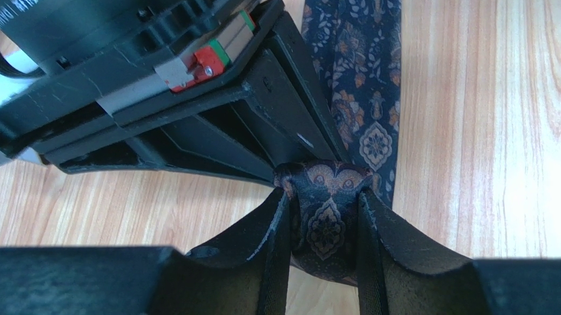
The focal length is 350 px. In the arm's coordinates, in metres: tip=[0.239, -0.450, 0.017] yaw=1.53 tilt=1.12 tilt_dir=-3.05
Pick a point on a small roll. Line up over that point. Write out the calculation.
Small roll: pixel (327, 217)
Where the gripper would land: (325, 188)
Error right in the picture ≈ 0.005 m
Error up in the picture ≈ -0.012 m
Picture right, in the arm's axes = (cos(yaw), sin(yaw)) = (cos(1.53), sin(1.53)) = (0.041, 0.999)
Picture up, in the arm's axes = (-sin(yaw), cos(yaw)) = (-0.999, 0.041)
Move = error right × picture right + error up × picture up = 0.005 × (0.041, 0.999) + (-0.012) × (-0.999, 0.041) = (0.012, 0.005) m
Target = tip + move = (0.239, -0.450) + (0.012, 0.005) = (0.251, -0.445) m
Distance to move = √(0.012² + 0.005²) = 0.013 m
Lined up to begin with (within 0.02 m)? 0.013 < 0.02, so yes
